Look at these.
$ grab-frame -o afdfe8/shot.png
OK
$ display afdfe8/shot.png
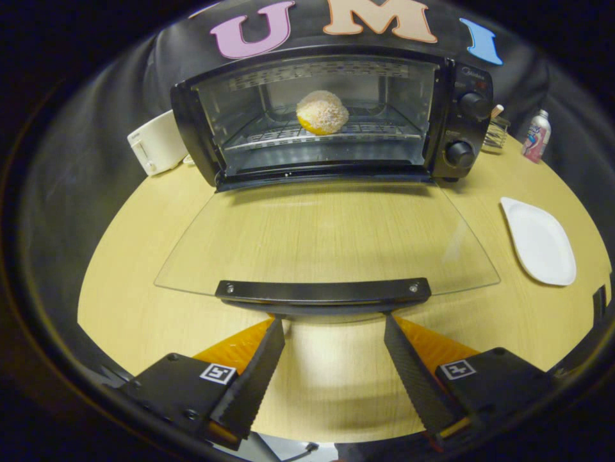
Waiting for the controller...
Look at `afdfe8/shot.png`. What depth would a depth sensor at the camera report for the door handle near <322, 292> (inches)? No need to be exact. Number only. 5
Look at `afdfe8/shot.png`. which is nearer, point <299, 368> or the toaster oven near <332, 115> point <299, 368>
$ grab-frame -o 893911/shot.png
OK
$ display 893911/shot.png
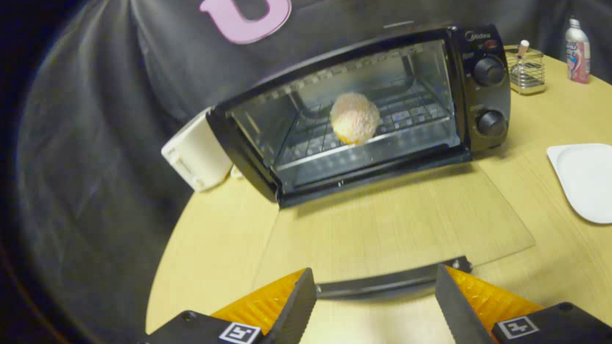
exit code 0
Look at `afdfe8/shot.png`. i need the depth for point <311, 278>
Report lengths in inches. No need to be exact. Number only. 7
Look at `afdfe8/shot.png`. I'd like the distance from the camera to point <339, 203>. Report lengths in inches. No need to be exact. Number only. 9
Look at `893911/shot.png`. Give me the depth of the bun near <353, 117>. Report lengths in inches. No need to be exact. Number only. 10
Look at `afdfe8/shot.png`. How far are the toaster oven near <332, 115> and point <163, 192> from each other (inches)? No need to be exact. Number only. 14
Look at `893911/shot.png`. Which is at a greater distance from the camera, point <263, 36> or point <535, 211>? point <263, 36>
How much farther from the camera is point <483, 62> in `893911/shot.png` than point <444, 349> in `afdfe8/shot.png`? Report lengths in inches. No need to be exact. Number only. 3
